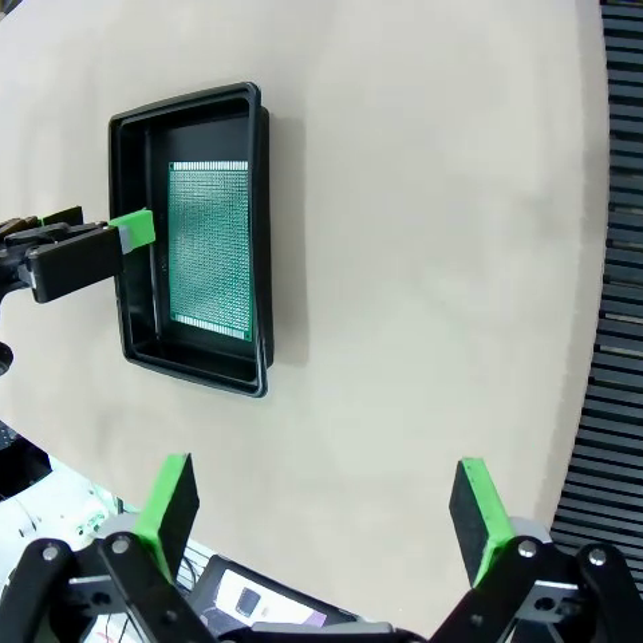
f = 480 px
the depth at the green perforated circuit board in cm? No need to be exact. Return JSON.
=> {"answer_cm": 33}
